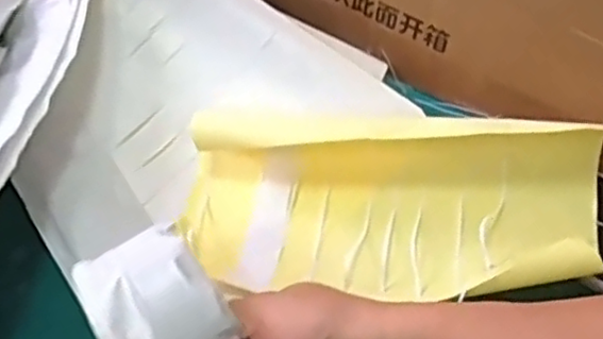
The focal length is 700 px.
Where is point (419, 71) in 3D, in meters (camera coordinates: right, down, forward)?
(0.089, -0.074, 0.521)

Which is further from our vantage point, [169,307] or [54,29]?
[54,29]

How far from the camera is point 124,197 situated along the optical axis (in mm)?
490

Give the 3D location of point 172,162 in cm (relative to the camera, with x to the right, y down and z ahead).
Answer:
(-8.6, -0.6, 50.0)

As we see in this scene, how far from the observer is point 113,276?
354mm

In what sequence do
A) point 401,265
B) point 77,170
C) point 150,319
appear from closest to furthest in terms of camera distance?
point 150,319 < point 401,265 < point 77,170

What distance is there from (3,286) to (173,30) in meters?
0.20

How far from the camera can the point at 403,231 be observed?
0.46 meters

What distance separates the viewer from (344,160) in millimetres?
496

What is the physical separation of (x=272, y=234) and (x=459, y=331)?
0.524ft

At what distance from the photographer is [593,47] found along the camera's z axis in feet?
1.39

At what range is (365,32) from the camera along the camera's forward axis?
531mm

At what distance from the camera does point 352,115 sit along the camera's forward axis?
18.97 inches

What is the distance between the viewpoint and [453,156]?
483 millimetres

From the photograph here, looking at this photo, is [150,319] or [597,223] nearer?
[150,319]

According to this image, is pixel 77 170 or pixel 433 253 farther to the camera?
pixel 77 170

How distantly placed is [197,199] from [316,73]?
0.396ft

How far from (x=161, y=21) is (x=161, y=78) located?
1.76 inches

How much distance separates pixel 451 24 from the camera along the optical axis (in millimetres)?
482

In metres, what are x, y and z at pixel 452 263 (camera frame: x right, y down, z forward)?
(0.096, 0.060, 0.441)

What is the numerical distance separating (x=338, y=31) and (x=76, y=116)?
0.20 m

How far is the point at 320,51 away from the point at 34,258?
0.23 metres

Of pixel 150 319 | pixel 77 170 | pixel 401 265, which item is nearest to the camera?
pixel 150 319
